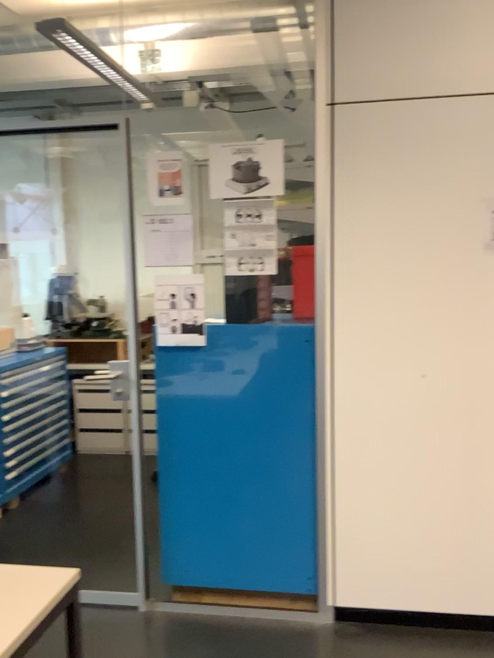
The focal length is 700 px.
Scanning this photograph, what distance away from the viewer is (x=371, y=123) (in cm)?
271

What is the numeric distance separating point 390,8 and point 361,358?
131 cm

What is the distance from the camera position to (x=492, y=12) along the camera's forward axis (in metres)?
2.61

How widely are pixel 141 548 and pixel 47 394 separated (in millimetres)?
2206

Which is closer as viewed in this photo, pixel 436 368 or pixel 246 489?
pixel 436 368

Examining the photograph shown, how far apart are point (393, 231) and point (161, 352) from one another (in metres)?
1.06

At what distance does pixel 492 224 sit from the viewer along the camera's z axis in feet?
8.77

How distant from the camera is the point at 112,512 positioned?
406 cm

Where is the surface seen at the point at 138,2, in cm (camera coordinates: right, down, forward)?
(-69, -207, 450)

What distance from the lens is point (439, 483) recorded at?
2790mm

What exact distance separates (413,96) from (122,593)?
2.42 metres

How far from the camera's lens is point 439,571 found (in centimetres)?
282

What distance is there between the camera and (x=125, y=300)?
2910mm

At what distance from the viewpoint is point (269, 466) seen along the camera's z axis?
292 centimetres

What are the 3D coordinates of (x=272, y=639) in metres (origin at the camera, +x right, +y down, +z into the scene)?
(0.10, 1.24, 2.74)

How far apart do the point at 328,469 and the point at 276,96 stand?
5.94 feet

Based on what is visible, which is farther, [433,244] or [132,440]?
[132,440]

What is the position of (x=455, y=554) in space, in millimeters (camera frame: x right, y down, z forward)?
(842, 910, 2805)

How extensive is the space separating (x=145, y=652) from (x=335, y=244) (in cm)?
175

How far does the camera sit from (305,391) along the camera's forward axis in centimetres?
287
